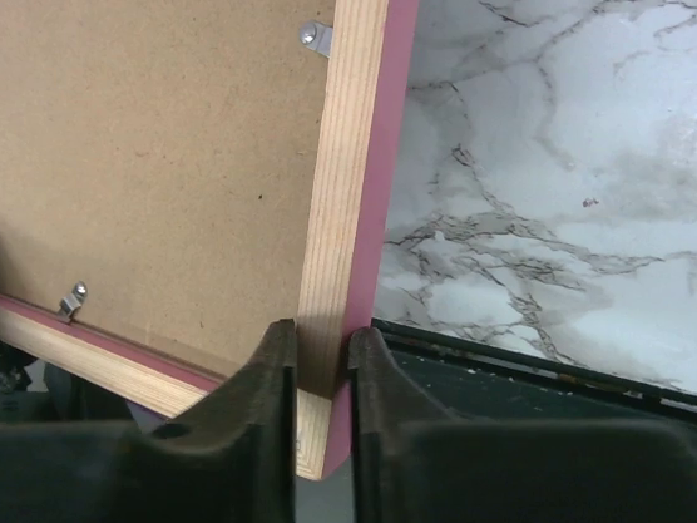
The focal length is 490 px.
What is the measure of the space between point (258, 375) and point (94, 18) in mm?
163

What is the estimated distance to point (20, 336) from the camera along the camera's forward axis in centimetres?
21.1

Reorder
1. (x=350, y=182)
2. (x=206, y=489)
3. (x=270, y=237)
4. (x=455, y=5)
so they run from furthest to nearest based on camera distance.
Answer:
(x=455, y=5)
(x=270, y=237)
(x=350, y=182)
(x=206, y=489)

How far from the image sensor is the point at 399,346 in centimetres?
35.4

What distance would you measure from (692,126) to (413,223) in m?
0.144

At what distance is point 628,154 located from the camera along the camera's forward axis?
0.232 metres

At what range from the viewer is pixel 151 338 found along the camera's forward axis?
0.190m

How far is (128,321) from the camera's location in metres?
0.194

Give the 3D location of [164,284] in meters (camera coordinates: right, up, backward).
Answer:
(-0.069, -0.008, -0.184)

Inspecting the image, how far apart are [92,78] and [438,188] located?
17.7 cm

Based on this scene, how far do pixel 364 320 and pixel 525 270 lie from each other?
0.170 meters

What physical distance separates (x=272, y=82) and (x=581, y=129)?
157 mm

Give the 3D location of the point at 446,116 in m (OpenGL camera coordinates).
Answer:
(0.051, 0.076, -0.258)

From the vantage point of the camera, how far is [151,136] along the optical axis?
0.180 metres

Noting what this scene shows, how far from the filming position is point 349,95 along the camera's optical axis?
12.6 cm

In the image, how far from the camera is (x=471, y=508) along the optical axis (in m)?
0.036

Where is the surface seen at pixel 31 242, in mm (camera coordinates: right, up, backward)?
(-140, 8, -216)

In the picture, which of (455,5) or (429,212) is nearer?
(455,5)

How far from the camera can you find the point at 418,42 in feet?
0.805

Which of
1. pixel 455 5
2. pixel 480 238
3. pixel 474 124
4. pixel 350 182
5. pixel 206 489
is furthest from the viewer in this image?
pixel 480 238

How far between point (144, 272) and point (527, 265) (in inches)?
7.98

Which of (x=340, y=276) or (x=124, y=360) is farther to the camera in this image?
(x=124, y=360)

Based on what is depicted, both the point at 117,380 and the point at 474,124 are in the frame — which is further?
the point at 474,124
